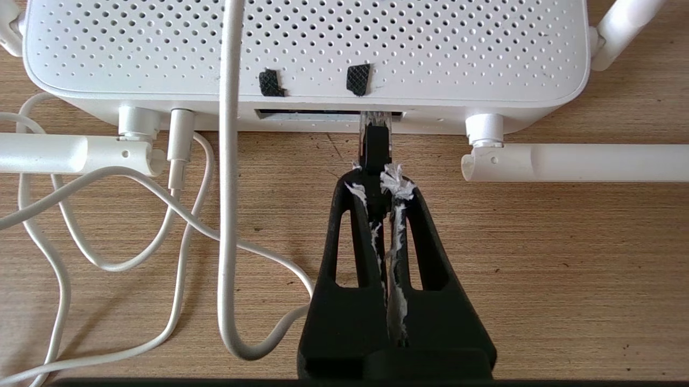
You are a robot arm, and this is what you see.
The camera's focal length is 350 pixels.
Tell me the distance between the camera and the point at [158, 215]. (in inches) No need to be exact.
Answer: 6 inches
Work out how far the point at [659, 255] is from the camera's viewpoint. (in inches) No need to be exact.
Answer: 6 inches
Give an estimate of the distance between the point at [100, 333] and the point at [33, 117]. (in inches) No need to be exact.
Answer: 4 inches
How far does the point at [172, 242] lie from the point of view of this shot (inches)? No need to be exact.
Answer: 6 inches
